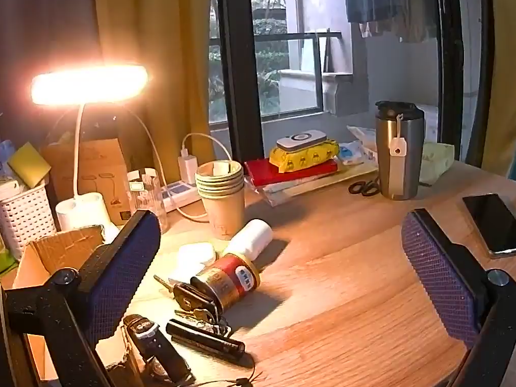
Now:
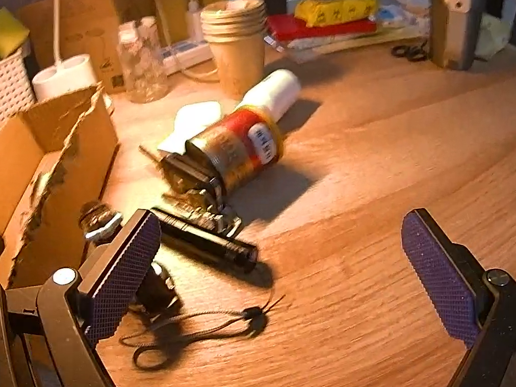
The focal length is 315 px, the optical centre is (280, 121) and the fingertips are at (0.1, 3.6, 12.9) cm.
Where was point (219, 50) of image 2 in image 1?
[209, 204]
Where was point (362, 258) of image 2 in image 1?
[313, 349]
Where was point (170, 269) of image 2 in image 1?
[186, 359]
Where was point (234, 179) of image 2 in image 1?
[226, 301]
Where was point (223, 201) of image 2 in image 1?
[219, 315]
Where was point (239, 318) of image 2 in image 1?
[234, 384]
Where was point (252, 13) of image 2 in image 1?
[234, 177]
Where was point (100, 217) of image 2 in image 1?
[143, 325]
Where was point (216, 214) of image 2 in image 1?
[215, 324]
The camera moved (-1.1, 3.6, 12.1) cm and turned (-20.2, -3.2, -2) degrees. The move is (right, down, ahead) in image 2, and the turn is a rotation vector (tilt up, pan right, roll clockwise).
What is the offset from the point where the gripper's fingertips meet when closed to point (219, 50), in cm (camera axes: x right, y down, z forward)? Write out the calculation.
Match in image 1: (209, 204)
Lens distortion: too large to triangulate
Depth ≈ 34.2 cm
Right of the camera ≈ -6.8 cm
Down from the camera ≈ -7.9 cm
From the fingertips = (right, down, depth) - fingertips = (-6.8, -7.9, 34.2) - (0.1, 3.6, 12.9) = (-6.9, -11.5, 21.3) cm
Between the fingers? no
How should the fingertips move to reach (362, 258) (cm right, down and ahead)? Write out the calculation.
Match in image 1: (313, 349)
Lens distortion: too large to triangulate
Depth ≈ 18.5 cm
Right of the camera ≈ 5.4 cm
Down from the camera ≈ 8.9 cm
From the fingertips = (right, down, depth) - fingertips = (5.4, 8.9, 18.5) - (0.1, 3.6, 12.9) = (5.3, 5.3, 5.6) cm
Between the fingers? no
